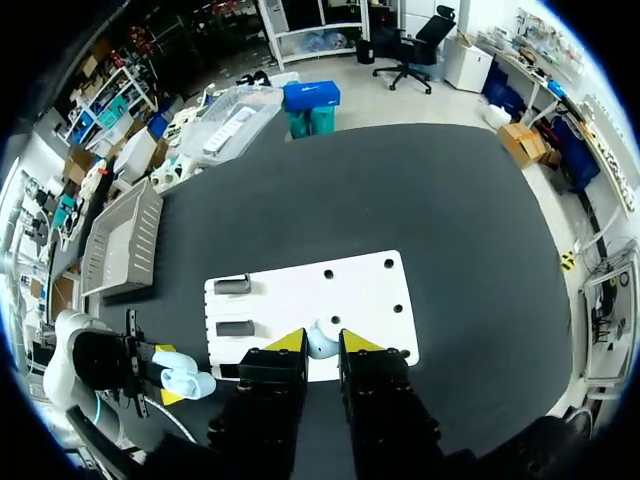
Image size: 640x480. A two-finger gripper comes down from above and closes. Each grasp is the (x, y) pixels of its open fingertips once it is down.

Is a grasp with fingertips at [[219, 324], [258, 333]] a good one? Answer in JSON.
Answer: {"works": false, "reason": "finger_hits_object"}

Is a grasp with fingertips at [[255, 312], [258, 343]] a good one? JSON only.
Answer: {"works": true}

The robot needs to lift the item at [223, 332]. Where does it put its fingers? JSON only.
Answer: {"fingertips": [[241, 313], [243, 343]]}

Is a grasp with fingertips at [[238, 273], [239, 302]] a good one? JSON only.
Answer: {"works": true}

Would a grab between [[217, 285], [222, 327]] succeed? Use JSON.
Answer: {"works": false, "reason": "blocked"}

